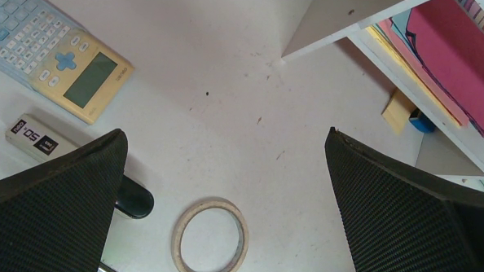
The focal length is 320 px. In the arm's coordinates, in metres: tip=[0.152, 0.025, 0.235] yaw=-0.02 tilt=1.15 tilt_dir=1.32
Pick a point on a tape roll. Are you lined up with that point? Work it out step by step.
Tape roll: at (210, 242)
Spot straight below the gripper: (131, 154)
Gap right in the image ≈ 0.095 m
Gap up in the image ≈ -0.098 m
Image right, in the arm's axes = (cos(yaw), sin(yaw)) = (cos(-0.02), sin(-0.02)) = (1.000, -0.020)
Image up, in the arm's axes = (-sin(yaw), cos(yaw)) = (0.020, 1.000)
Move = gap right × image right + gap up × image up = 0.095 × (1.000, -0.020) + (-0.098) × (0.020, 1.000) = (0.093, -0.100) m
New position = tip + move = (0.152, 0.025) + (0.093, -0.100) = (0.245, -0.075) m
Distance to move = √(0.093² + (-0.100)²) = 0.137 m
Lined up (within 0.02 m)? 0.137 ≥ 0.02, so no
